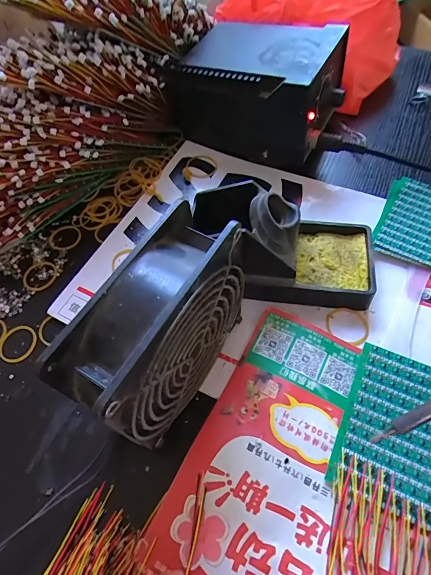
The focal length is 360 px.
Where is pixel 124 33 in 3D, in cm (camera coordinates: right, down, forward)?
(-7.8, -21.7, 30.9)

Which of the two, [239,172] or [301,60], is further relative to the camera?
[239,172]

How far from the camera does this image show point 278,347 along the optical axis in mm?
277

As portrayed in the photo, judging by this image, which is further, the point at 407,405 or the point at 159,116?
the point at 159,116

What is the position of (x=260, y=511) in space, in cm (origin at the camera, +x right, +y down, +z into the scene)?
(2.7, 13.7, 22.2)

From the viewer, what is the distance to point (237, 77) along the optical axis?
33.5 centimetres

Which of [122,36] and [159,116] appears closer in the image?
[122,36]

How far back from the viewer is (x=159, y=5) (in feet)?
1.073

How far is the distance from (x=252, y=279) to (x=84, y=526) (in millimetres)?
200

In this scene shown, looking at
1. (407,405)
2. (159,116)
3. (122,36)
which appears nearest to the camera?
(407,405)

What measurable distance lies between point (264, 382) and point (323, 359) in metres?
0.047

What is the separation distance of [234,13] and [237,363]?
391 mm

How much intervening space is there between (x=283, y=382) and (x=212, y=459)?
0.237ft

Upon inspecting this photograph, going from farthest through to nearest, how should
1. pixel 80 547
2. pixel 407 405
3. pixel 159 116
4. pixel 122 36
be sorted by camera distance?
pixel 159 116
pixel 122 36
pixel 407 405
pixel 80 547

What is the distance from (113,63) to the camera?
1.036 feet

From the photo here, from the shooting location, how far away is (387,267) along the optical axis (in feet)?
1.042

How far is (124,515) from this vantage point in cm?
22.8

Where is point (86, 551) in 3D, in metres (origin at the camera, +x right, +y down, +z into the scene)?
(-0.077, 0.157, 0.216)

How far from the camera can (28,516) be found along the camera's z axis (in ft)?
0.750

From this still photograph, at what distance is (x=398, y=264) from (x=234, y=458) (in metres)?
0.213

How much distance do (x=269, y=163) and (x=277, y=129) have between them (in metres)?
0.040

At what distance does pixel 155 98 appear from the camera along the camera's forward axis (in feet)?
1.216

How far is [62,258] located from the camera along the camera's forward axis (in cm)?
33.8
